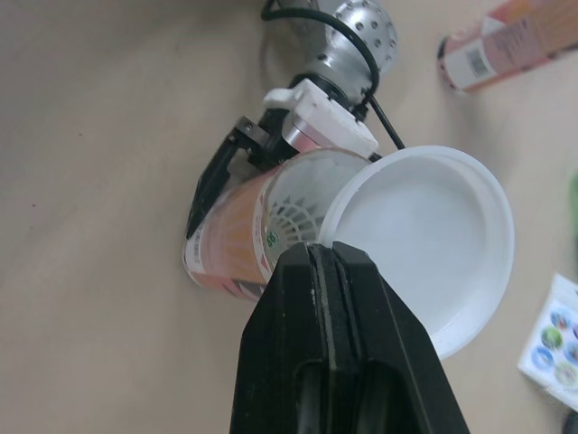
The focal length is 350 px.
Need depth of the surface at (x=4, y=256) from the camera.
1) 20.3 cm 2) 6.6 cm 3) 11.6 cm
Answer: 1) 20.3 cm
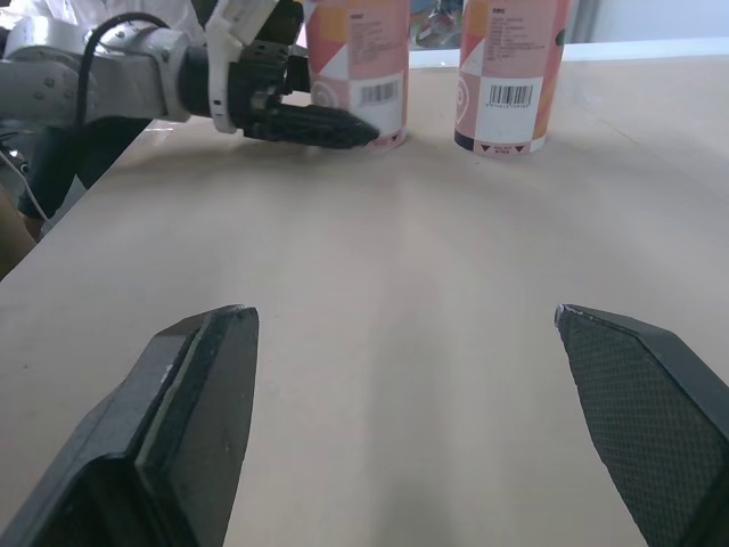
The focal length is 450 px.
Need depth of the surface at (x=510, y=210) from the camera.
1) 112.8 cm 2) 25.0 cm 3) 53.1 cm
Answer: 2) 25.0 cm
